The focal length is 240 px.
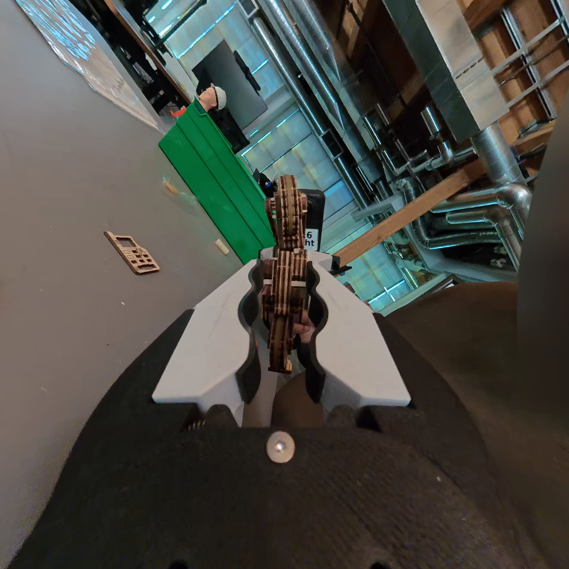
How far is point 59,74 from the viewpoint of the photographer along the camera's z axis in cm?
25.9

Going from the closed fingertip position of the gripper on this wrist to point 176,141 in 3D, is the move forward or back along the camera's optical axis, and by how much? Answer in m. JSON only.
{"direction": "forward", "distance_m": 0.265}

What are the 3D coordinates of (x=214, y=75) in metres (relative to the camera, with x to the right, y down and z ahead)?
(-1.351, -4.019, 4.583)

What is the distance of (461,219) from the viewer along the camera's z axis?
264.6 cm

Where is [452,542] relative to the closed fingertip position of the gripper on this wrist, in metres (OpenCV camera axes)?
(0.027, 0.056, -0.114)

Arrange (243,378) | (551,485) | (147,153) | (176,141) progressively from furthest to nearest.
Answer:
(176,141) > (147,153) > (551,485) > (243,378)

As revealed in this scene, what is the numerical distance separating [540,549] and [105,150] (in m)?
0.432

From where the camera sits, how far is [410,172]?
3442 millimetres

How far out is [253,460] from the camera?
4.8 centimetres

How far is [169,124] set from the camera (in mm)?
2495

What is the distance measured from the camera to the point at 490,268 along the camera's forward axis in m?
2.902

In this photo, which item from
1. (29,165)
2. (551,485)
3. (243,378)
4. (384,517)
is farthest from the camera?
(29,165)

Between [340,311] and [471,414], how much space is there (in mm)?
166

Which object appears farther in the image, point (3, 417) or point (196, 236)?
point (196, 236)

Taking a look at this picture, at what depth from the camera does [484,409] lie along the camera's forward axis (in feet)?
0.571

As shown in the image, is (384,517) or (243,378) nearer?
(384,517)

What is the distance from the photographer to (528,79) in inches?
88.76

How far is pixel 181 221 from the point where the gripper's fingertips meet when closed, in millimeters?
223

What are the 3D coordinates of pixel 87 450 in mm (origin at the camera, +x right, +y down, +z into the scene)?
(-44, 37, 53)

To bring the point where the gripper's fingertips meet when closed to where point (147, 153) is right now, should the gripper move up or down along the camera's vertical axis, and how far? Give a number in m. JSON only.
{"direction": "up", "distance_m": 0.181}

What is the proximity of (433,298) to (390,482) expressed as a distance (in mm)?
334

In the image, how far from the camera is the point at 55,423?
92 mm

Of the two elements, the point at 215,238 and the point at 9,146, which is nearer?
the point at 9,146

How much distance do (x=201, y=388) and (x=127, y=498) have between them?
0.99 inches

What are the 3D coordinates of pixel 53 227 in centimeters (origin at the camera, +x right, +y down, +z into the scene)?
(-13.7, -3.4, 14.1)

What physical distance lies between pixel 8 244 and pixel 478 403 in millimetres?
306

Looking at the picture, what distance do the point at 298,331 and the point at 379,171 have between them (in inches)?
203.04
